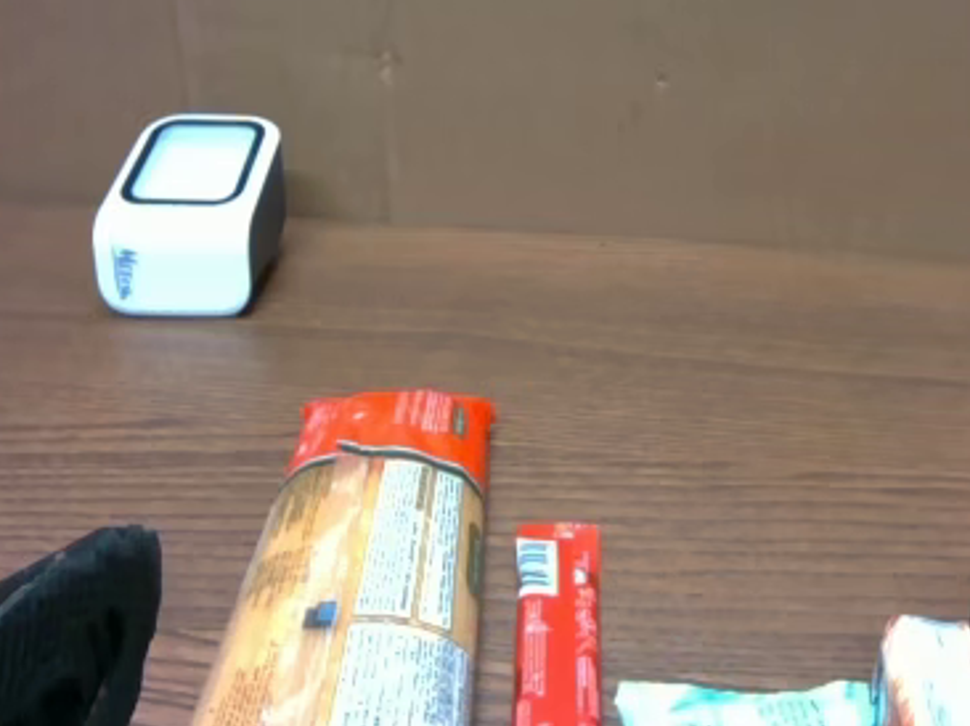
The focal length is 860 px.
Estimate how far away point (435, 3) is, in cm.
58.1
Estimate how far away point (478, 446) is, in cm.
37.2
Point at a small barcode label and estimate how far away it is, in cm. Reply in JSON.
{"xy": [536, 552], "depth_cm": 33.8}
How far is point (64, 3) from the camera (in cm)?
60.6
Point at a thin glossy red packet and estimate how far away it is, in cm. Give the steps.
Position in the image: (560, 637)
Opposite edges: (518, 631), (597, 631)
Apparent span = 597 − 518 = 79 px
True span ≈ 2.8 cm
Distance from the camera = focal length × true span / apparent span = 860 × 2.8 / 79 = 30.5 cm
